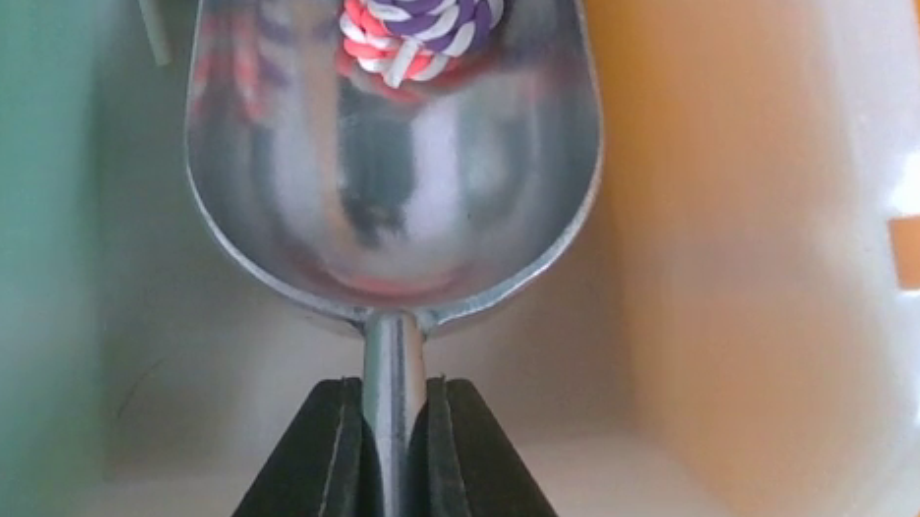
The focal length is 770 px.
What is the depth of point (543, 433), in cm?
14.0
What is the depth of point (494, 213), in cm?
11.9
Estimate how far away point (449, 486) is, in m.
0.07
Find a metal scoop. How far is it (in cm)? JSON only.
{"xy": [396, 209], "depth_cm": 12.2}
